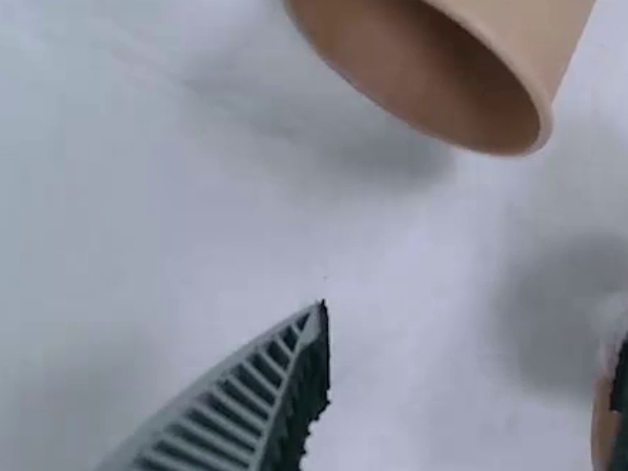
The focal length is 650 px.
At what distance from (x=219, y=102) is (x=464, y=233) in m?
0.084

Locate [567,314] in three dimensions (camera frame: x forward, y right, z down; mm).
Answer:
(190, 75, 23)

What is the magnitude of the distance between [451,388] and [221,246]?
0.264 ft

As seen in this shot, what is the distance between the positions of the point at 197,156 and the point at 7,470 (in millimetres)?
109

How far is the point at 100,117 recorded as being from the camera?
19.4 centimetres

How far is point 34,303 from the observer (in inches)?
7.84

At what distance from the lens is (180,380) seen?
20.0 centimetres

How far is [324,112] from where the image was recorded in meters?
0.194

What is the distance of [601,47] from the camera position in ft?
0.610

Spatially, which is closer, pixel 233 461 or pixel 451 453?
pixel 233 461

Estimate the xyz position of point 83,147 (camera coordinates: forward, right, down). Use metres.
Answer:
(0.195, -0.068, -0.026)

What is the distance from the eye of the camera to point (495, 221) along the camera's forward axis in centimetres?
19.2

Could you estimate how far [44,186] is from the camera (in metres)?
0.196

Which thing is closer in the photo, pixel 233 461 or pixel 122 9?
pixel 233 461

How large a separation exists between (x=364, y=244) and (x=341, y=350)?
0.032 meters

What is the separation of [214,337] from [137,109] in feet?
0.236

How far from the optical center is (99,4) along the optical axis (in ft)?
0.635

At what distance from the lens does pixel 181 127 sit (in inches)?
7.70

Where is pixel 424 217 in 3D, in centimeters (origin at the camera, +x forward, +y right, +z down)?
(19.3, 3.3, -0.5)

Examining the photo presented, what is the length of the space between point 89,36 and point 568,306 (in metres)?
0.163
